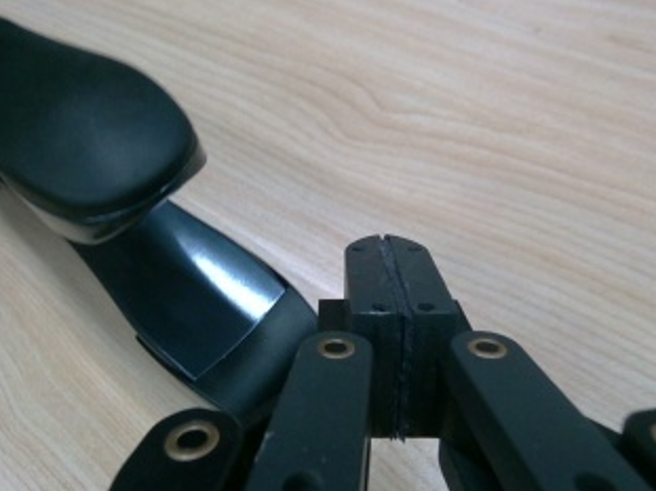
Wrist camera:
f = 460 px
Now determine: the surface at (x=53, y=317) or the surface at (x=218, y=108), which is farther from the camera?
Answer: the surface at (x=218, y=108)
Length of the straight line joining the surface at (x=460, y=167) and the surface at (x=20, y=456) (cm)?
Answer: about 19.7 centimetres
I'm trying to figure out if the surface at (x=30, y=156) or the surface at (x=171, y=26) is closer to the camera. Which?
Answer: the surface at (x=30, y=156)
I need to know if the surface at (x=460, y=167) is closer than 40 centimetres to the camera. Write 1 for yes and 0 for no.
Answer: 1
